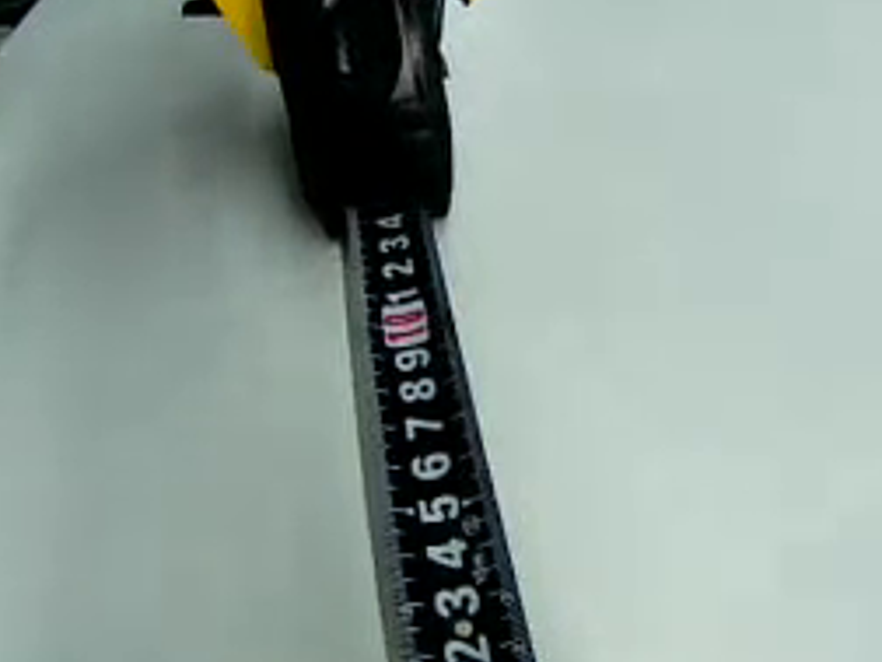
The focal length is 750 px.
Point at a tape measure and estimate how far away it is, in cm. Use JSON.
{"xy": [460, 642], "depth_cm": 12.1}
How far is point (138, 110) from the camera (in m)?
0.28
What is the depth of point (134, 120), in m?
0.28
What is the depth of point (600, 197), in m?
0.21
